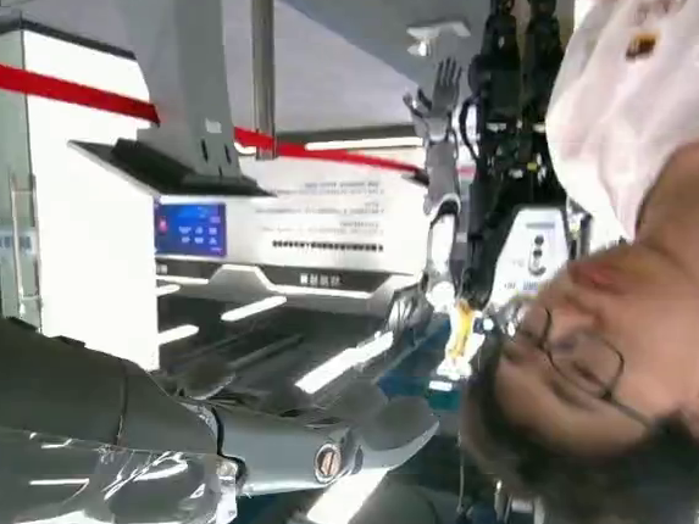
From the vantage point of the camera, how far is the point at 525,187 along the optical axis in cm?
184.2

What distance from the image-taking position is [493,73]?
1786 mm

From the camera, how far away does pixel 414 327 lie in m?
5.285

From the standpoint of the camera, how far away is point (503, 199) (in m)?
1.832

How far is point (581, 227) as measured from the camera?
1.923 metres
